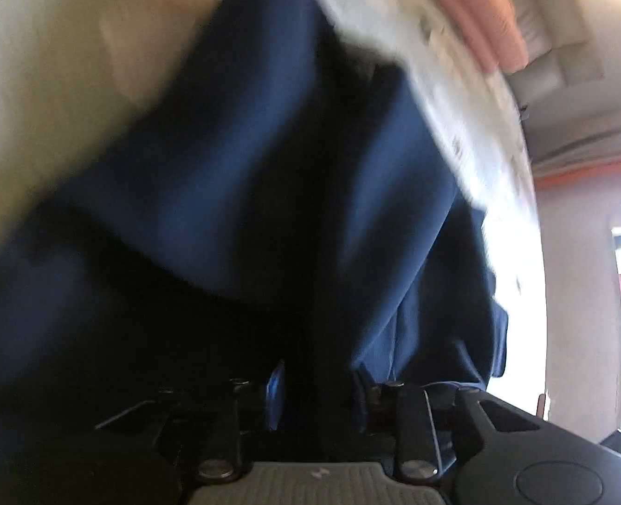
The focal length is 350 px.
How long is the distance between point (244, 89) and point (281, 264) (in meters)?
0.089

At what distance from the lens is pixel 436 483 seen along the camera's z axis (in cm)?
5.1

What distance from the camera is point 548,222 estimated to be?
1.738 metres

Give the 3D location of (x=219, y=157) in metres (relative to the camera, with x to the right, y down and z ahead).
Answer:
(-0.040, -0.043, 0.145)

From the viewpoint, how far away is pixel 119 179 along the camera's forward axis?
0.121 m

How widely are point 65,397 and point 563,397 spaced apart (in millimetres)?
2115

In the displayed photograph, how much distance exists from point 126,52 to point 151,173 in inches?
3.77

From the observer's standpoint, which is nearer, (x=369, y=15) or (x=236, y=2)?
(x=236, y=2)

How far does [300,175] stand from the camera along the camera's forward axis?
6.97 inches

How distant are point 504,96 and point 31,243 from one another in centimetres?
162.4

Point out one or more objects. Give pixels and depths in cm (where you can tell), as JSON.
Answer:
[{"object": "white quilted bed cover", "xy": [43, 70]}, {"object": "dark navy garment", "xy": [248, 196], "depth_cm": 15.8}]

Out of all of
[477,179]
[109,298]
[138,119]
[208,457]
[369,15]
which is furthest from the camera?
[477,179]

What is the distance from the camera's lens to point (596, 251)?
4.876ft

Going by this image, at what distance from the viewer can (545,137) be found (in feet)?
5.916

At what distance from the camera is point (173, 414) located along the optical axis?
76 mm

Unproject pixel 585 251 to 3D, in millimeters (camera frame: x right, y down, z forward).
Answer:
(1612, -49, 1538)

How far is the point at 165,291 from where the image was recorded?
0.140 metres

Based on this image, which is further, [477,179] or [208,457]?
[477,179]
